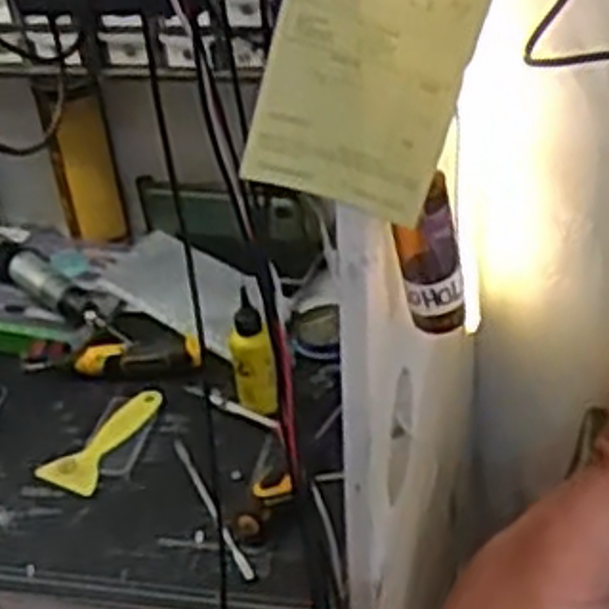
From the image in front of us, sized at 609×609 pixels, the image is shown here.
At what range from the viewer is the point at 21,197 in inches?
45.44

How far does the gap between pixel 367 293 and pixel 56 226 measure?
567 millimetres

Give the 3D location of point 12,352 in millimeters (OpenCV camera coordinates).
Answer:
(-256, 42, 1040)

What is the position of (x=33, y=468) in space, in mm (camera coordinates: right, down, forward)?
(-213, 130, 930)

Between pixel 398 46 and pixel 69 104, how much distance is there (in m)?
0.486

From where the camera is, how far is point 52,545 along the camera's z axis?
34.56 inches

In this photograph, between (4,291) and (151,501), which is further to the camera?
(4,291)

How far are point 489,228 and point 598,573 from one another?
34.13 inches

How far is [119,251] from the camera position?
3.668 feet

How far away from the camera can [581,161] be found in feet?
3.582

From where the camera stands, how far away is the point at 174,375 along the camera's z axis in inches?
39.71

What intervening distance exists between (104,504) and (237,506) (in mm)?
112

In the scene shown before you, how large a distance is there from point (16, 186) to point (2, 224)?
0.138ft

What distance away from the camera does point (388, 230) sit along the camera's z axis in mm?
720

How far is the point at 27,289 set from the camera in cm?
105.0

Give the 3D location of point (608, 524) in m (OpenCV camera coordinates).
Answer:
(0.083, 0.060, 0.313)

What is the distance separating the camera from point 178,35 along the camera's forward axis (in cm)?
91.3

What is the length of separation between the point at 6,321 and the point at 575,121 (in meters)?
0.542

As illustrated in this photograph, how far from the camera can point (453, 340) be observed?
0.947m
